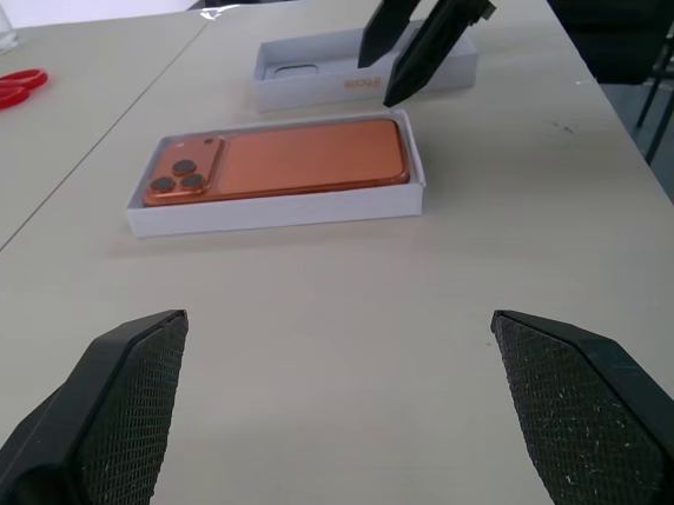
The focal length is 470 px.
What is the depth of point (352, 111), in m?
0.363
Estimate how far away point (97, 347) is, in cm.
7.5
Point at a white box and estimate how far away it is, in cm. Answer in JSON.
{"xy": [397, 200], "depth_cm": 25.9}
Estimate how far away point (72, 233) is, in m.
0.301
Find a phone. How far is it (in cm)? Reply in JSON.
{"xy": [326, 158], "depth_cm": 28.1}
